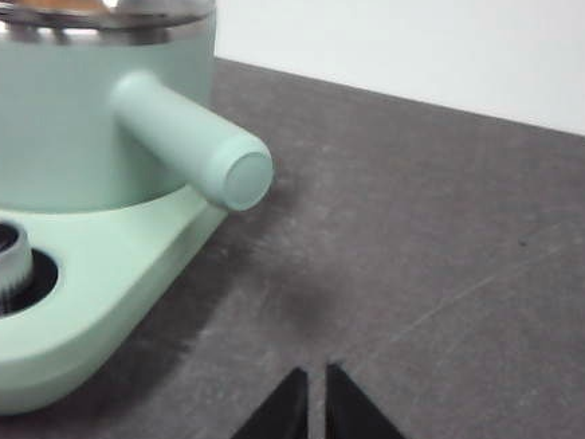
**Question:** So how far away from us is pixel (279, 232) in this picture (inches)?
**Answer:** 16.2

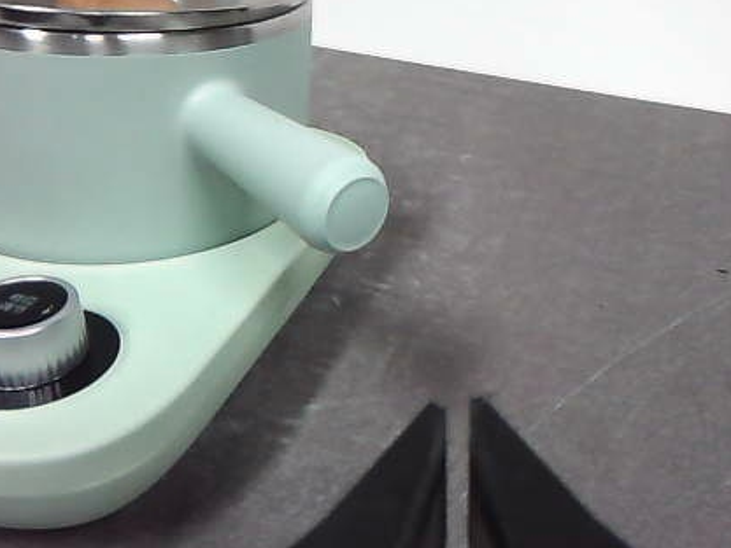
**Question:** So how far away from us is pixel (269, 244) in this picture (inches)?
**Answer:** 12.8

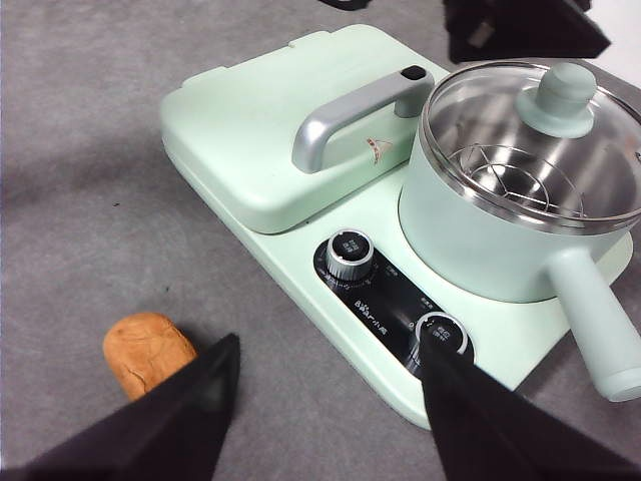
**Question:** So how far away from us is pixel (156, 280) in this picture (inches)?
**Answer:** 15.0

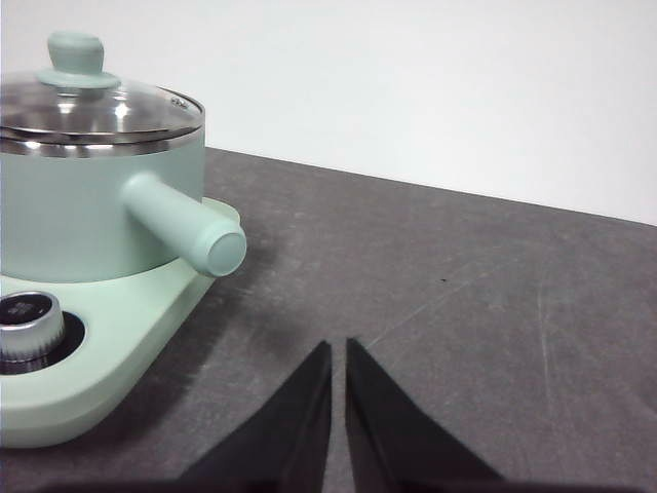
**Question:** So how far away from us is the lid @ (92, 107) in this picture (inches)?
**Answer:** 10.7

